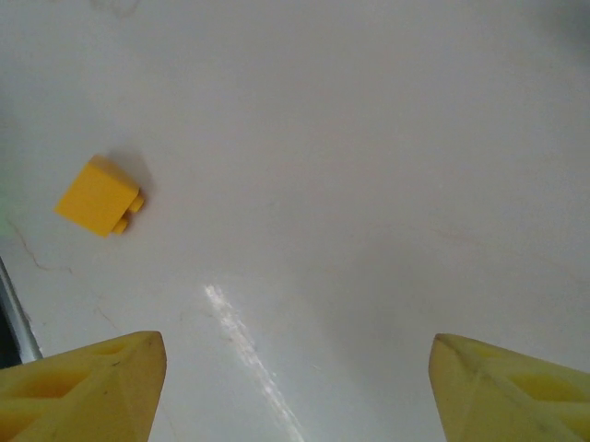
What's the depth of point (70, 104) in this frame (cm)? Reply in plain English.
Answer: The camera is separated from point (70, 104) by 22.9 centimetres.
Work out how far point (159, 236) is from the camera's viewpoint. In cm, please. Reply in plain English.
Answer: The depth of point (159, 236) is 20.1 centimetres.
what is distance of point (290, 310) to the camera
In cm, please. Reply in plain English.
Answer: The distance between the lens and point (290, 310) is 17.8 centimetres.
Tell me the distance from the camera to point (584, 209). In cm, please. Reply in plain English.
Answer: As far as I can tell, point (584, 209) is 15.4 centimetres from the camera.
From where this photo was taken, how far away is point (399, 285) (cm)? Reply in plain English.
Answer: The distance from the camera to point (399, 285) is 16.8 centimetres.
